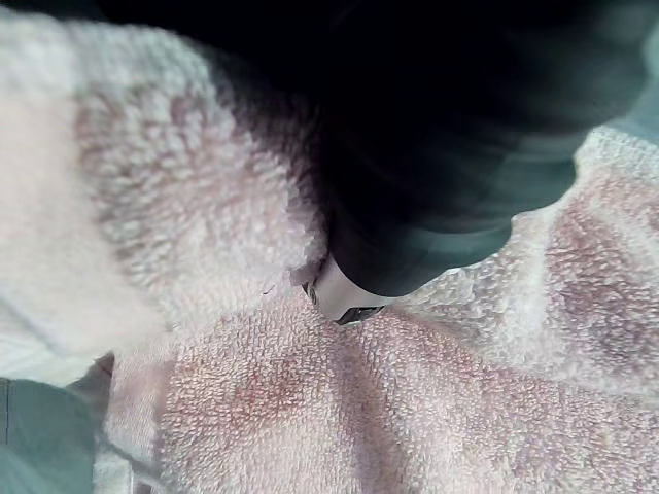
**Depth of pixel (56, 164) from the viewer?
[A] 38 mm [B] 14 mm [C] 23 mm [D] 62 mm**
D

**Depth of the terry cloth at pixel (269, 411) from the viewer?
[A] 257 mm [B] 130 mm**
B

**Depth of pixel (309, 457) from the viewer?
[A] 66 mm [B] 125 mm**
B

**Depth of pixel (354, 276) from the viewer?
[A] 74 mm [B] 160 mm**
A

**Depth of pixel (318, 178) from the viewer?
[A] 211 mm [B] 355 mm [C] 75 mm [D] 126 mm**
C

**Depth of pixel (369, 246) from the viewer?
[A] 274 mm [B] 35 mm [C] 69 mm [D] 138 mm**
C

**Depth to pixel (515, 206), please.
[A] 14 mm [B] 132 mm [C] 29 mm [D] 62 mm**
D

